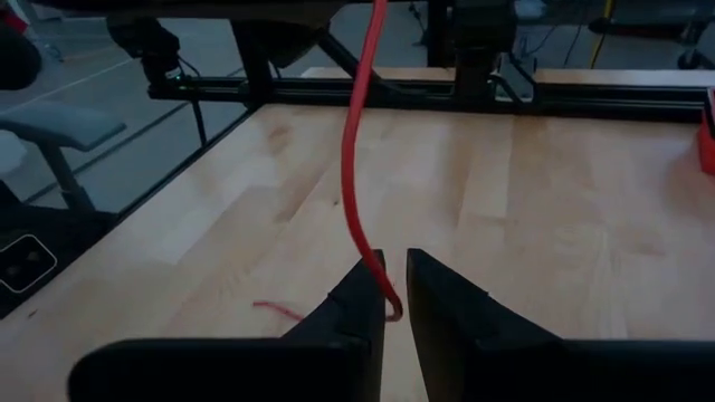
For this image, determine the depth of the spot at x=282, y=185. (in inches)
17.2
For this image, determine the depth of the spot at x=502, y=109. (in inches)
20.0
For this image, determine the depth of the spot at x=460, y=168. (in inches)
16.6
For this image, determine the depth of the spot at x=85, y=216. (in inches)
16.2
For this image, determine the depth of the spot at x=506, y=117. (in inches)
19.8
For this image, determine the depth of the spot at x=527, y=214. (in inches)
13.8
